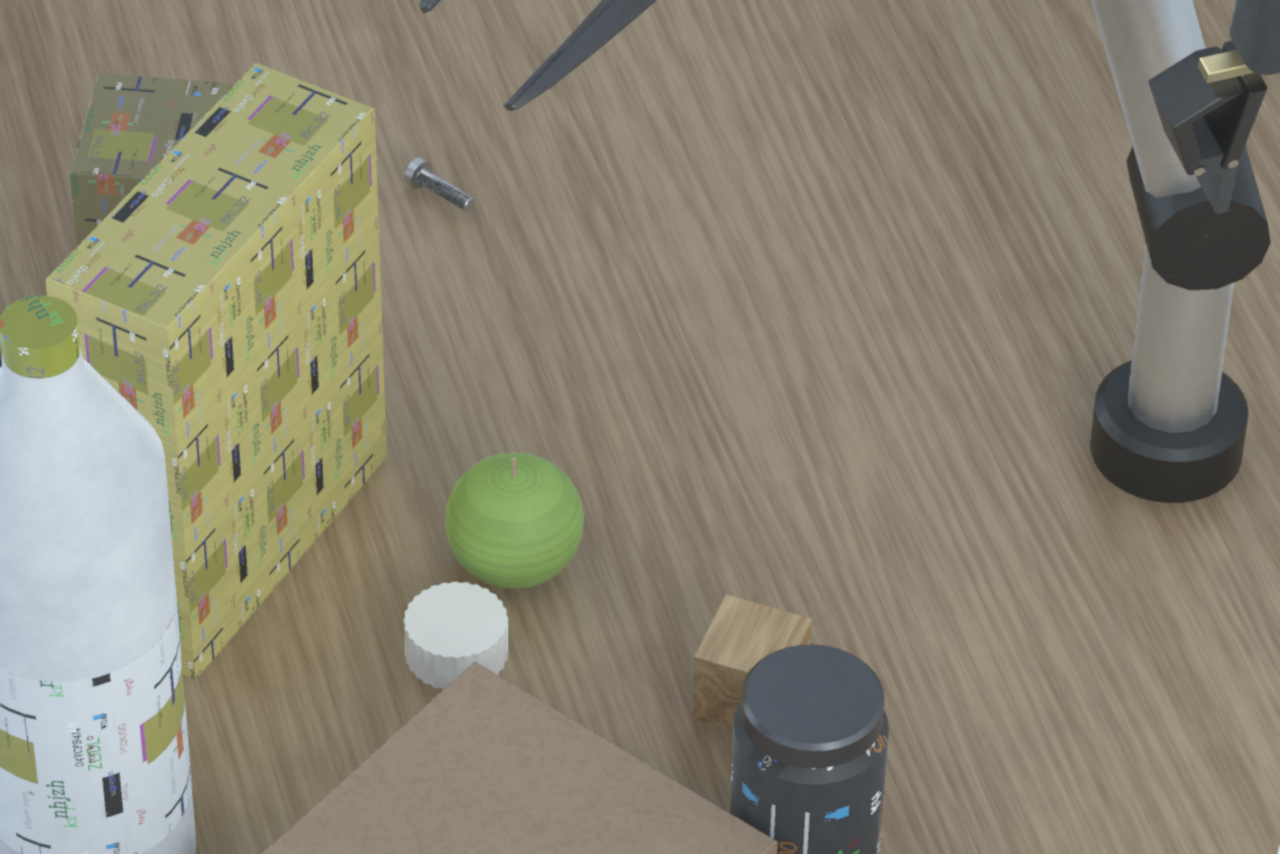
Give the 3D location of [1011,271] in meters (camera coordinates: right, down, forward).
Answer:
(0.181, -0.076, 2.300)

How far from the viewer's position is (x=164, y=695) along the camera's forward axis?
1.93 metres

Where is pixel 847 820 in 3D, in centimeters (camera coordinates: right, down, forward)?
(8.7, 16.5, 198.2)

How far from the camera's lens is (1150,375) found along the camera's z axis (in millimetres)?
2155

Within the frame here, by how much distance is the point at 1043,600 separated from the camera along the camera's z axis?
214.4cm

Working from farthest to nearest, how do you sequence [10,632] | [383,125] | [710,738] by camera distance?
[383,125], [710,738], [10,632]

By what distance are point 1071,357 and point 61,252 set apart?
0.49m

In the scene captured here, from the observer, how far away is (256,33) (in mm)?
2421

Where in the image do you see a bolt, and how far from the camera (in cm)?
(436, 184), 232.5 cm

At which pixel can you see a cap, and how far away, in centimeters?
[454, 632], 209.5 centimeters

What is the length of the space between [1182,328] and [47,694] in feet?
1.82

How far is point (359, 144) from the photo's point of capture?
2052mm

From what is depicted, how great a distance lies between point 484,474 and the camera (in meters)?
2.12

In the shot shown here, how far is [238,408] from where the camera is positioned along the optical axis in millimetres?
2039

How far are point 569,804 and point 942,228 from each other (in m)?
0.46

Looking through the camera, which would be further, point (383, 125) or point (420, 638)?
point (383, 125)

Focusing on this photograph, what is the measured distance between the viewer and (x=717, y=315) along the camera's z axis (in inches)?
89.59

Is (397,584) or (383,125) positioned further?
(383,125)
